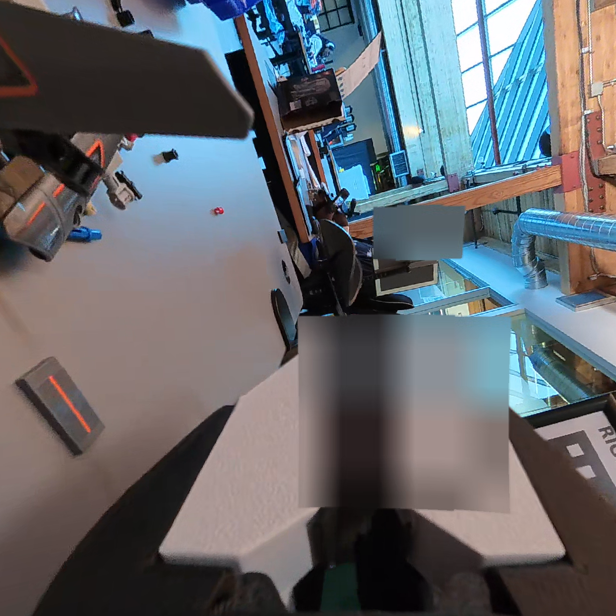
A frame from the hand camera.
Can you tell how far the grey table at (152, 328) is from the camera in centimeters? 22.5 centimeters
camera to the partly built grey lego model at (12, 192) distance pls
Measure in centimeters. 13.8 centimeters
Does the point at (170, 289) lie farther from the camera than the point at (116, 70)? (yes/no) Yes
